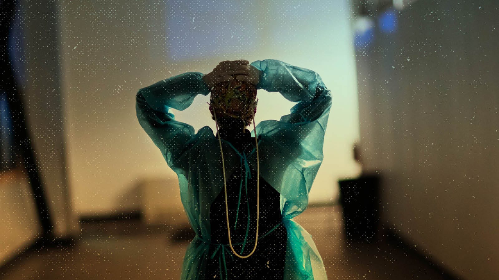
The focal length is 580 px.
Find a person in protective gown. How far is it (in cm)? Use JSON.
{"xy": [243, 168], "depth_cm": 204.0}
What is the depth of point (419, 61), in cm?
261.8
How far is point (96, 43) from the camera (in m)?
2.436
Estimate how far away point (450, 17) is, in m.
2.618
